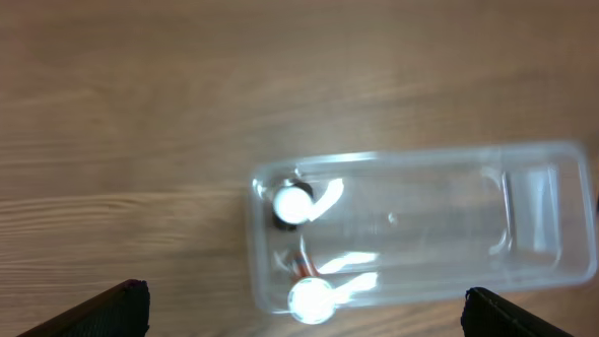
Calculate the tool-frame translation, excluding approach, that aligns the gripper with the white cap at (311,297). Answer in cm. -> 0.5 right; 10.8 down
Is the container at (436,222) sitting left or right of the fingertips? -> right
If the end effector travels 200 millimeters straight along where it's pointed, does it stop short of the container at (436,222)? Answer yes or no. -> Yes
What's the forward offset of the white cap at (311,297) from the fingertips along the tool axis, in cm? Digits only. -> 10.8
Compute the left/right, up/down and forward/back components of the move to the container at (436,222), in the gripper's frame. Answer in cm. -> 15.8 right; 14.5 down; 26.6 forward
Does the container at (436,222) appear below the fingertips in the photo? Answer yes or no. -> No
